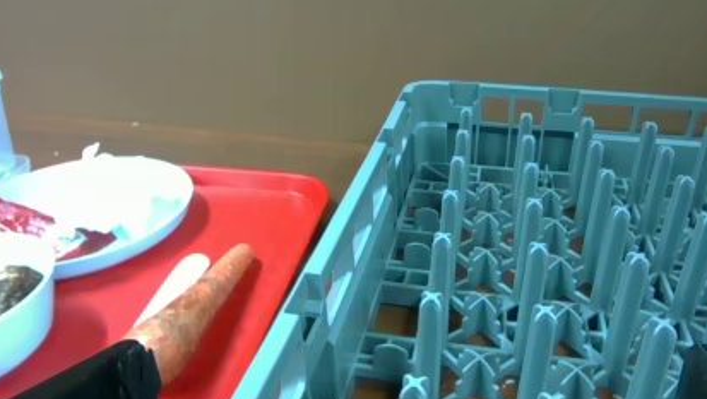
Q: The surface at (368, 346) closer than the surface at (95, 148)?
A: Yep
Q: quick check: the surface at (64, 84) or the surface at (237, 177) closer to cam?
A: The surface at (237, 177)
Q: Of the surface at (83, 327) and the surface at (71, 142), which lies nearer to the camera?
A: The surface at (83, 327)
